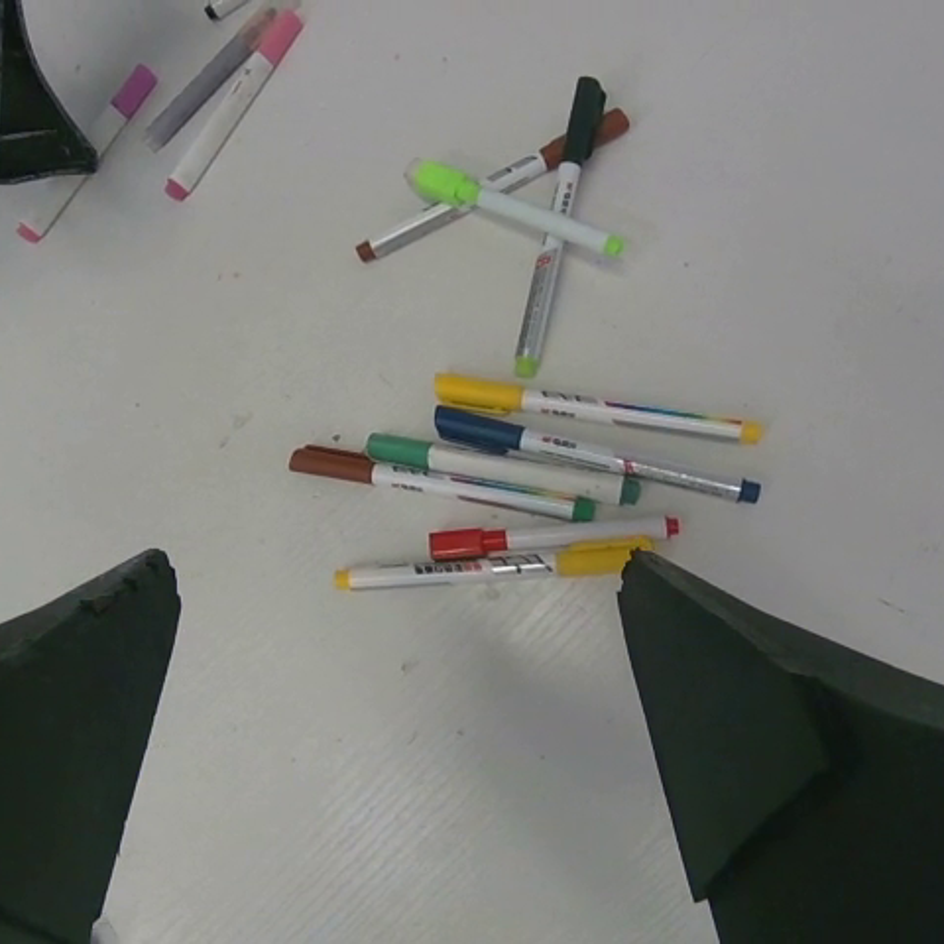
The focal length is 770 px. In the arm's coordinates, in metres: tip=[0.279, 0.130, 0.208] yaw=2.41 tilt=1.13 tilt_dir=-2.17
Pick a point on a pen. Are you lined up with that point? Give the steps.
Pen: at (457, 392)
Where the gripper would land if lowered vertically: (520, 615)
Offset right in the image ≈ -0.024 m
Offset up in the image ≈ 0.100 m
Image right, in the arm's axes = (cos(yaw), sin(yaw)) = (cos(2.41), sin(2.41)) = (-0.744, 0.668)
Image up, in the arm's axes = (-sin(yaw), cos(yaw)) = (-0.668, -0.744)
Move = offset right × image right + offset up × image up = -0.024 × (-0.744, 0.668) + 0.100 × (-0.668, -0.744) = (-0.049, -0.090) m
Goal = tip + move = (0.279, 0.130) + (-0.049, -0.090) = (0.230, 0.040) m
Length of the move = √((-0.049)² + (-0.090)²) = 0.102 m
Lined up (within 0.02 m)? 0.102 ≥ 0.02, so no
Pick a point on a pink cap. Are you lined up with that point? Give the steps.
Pink cap: at (130, 97)
Where the gripper would land if lowered vertically: (520, 615)
Offset right in the image ≈ -0.217 m
Offset up in the image ≈ 0.300 m
Image right, in the arm's axes = (cos(yaw), sin(yaw)) = (cos(2.41), sin(2.41)) = (-0.744, 0.668)
Image up, in the arm's axes = (-sin(yaw), cos(yaw)) = (-0.668, -0.744)
Move = offset right × image right + offset up × image up = -0.217 × (-0.744, 0.668) + 0.300 × (-0.668, -0.744) = (-0.039, -0.368) m
Goal = tip + move = (0.279, 0.130) + (-0.039, -0.368) = (0.240, -0.238) m
Length of the move = √((-0.039)² + (-0.368)²) = 0.370 m
Lined up (within 0.02 m)? 0.370 ≥ 0.02, so no
